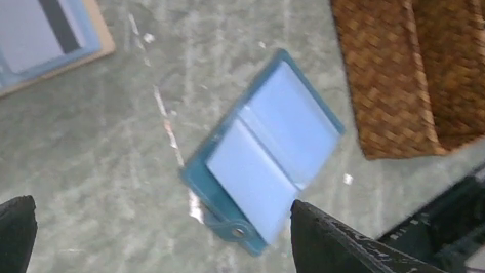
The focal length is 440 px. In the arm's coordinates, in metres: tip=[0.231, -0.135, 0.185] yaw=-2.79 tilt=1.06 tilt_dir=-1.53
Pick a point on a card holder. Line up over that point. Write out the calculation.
Card holder: at (257, 161)
Where the gripper would land: (46, 202)
Offset right in the picture ≈ 0.169 m
Offset up in the picture ≈ 0.036 m
Picture right, in the arm's axes = (cos(yaw), sin(yaw)) = (cos(-2.79), sin(-2.79)) = (-0.939, -0.344)
Picture up, in the arm's axes = (-sin(yaw), cos(yaw)) = (0.344, -0.939)
Move = offset right · picture right + offset up · picture up = 0.169 · (-0.939, -0.344) + 0.036 · (0.344, -0.939) = (-0.146, -0.092) m
Target = tip + move = (0.231, -0.135) + (-0.146, -0.092) = (0.085, -0.227) m
Length of the move = √((-0.146)² + (-0.092)²) = 0.173 m
Lined up before moving (within 0.02 m)? 0.173 ≥ 0.02, so no
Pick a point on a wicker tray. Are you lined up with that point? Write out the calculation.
Wicker tray: at (441, 7)
Where the gripper would land: (46, 202)
Offset right in the picture ≈ 0.373 m
Offset up in the picture ≈ 0.201 m
Picture right, in the arm's axes = (cos(yaw), sin(yaw)) = (cos(-2.79), sin(-2.79)) = (-0.939, -0.344)
Picture up, in the arm's axes = (-sin(yaw), cos(yaw)) = (0.344, -0.939)
Move = offset right · picture right + offset up · picture up = 0.373 · (-0.939, -0.344) + 0.201 · (0.344, -0.939) = (-0.281, -0.317) m
Target = tip + move = (0.231, -0.135) + (-0.281, -0.317) = (-0.050, -0.452) m
Length of the move = √((-0.281)² + (-0.317)²) = 0.424 m
Lined up (within 0.02 m)? 0.424 ≥ 0.02, so no
